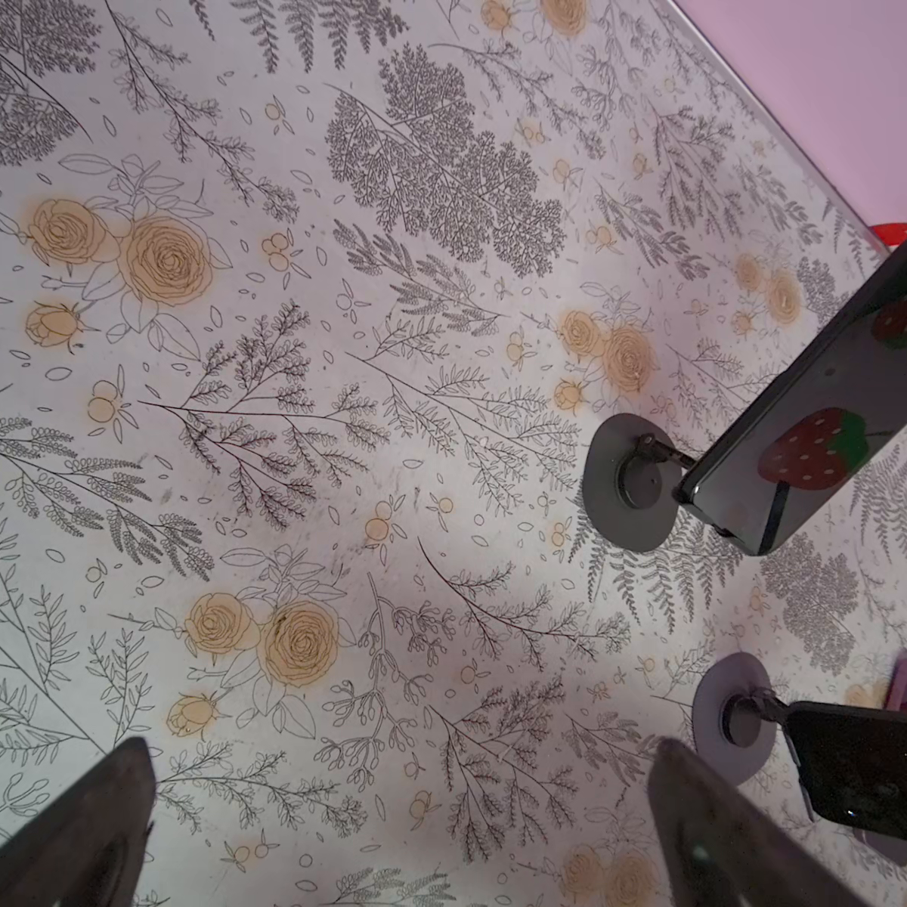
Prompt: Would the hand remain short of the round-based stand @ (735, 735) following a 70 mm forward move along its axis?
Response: Yes.

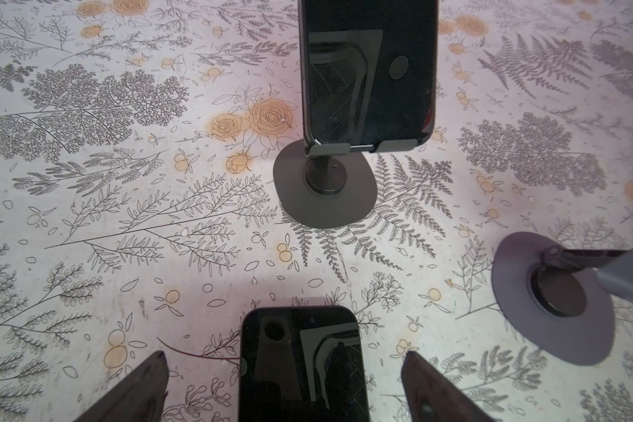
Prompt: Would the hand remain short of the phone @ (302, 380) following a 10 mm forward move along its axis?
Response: Yes.

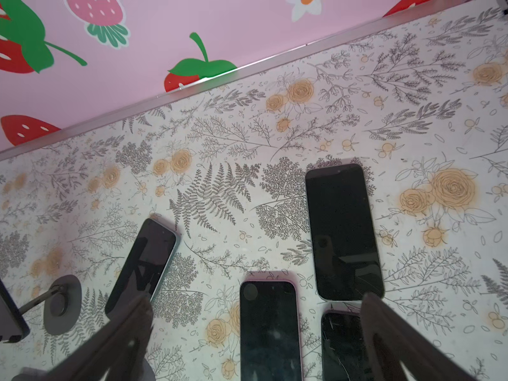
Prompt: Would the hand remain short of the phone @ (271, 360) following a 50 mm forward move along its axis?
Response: Yes.

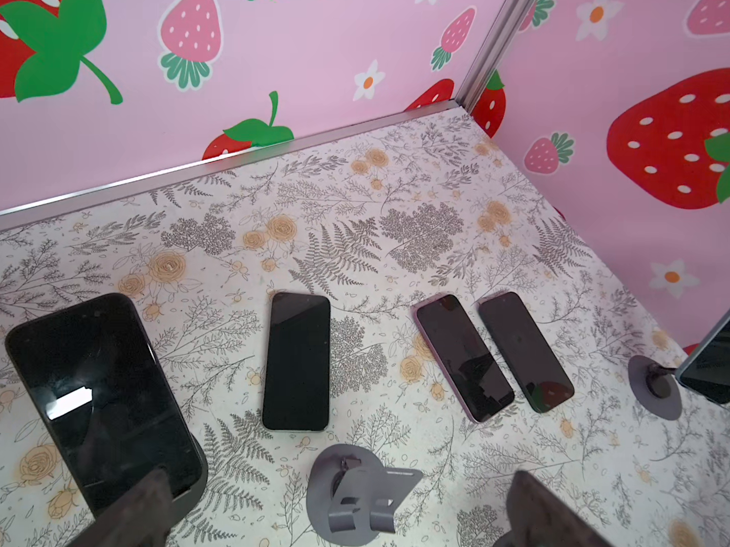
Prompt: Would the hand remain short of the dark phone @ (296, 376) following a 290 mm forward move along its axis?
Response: No.

